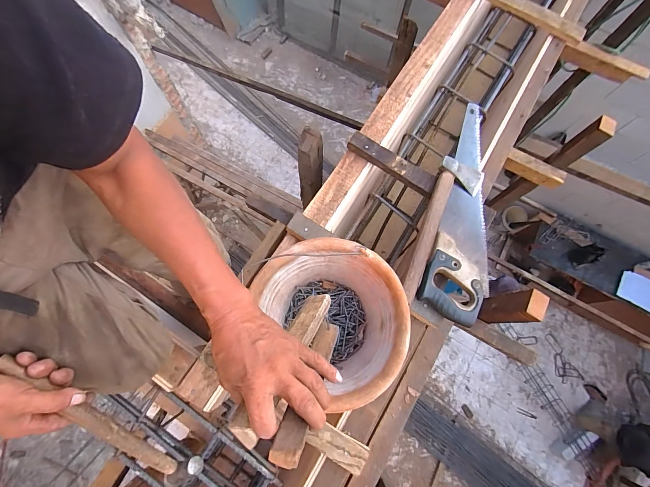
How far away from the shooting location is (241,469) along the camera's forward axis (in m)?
0.847

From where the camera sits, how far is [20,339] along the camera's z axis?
379 millimetres

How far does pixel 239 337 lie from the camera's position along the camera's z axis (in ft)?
1.090

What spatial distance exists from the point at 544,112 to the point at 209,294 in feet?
7.465

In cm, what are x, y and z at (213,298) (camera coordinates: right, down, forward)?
(-12.2, 6.1, 34.0)

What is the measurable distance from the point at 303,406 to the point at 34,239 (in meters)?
0.367

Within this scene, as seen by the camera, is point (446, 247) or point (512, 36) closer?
point (446, 247)

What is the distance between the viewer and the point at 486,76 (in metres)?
1.258

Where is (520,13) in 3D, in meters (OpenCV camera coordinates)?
(0.521, -0.613, 0.827)

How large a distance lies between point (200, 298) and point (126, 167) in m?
0.157

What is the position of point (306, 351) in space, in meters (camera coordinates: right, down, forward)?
(-0.022, 0.126, 0.361)

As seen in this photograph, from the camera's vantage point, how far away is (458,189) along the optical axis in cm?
66.1

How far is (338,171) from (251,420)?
50.6cm

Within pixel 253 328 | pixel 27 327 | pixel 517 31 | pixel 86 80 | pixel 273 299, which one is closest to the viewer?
pixel 86 80

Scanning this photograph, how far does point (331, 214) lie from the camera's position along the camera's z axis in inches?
25.40

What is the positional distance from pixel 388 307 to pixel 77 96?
17.96 inches

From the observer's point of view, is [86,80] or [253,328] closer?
[86,80]

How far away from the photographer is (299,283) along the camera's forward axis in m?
0.593

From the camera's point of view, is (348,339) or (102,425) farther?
(348,339)

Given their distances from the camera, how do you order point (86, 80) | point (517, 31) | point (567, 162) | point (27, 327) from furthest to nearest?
point (517, 31), point (567, 162), point (27, 327), point (86, 80)

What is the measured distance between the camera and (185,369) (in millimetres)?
552

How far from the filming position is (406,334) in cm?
47.0

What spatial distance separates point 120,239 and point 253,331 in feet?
0.924
